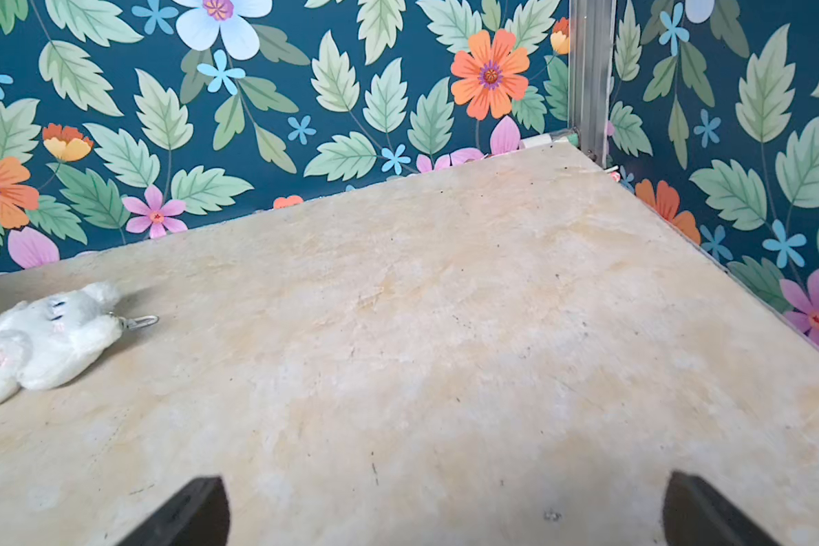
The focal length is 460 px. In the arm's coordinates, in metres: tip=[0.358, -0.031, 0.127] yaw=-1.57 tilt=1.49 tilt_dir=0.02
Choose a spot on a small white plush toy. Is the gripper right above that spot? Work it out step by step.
Small white plush toy: pixel (51, 336)
Going straight down, the gripper lands: below the image
Error right in the image ≈ -0.261 m
Error up in the image ≈ 0.167 m
Image right, in the arm's axes = (cos(yaw), sin(yaw)) = (cos(-1.57), sin(-1.57)) = (0.001, -1.000)
Image up, in the arm's axes = (-sin(yaw), cos(yaw)) = (1.000, 0.001)
Move = error right * image right + error up * image up = -0.261 * (0.001, -1.000) + 0.167 * (1.000, 0.001) = (0.167, 0.261) m
New position = tip + move = (0.358, -0.031) + (0.167, 0.261) = (0.525, 0.230) m
Distance to move = sqrt(0.167^2 + 0.261^2) = 0.310 m
Lined up (within 0.02 m)? 0.310 >= 0.02, so no
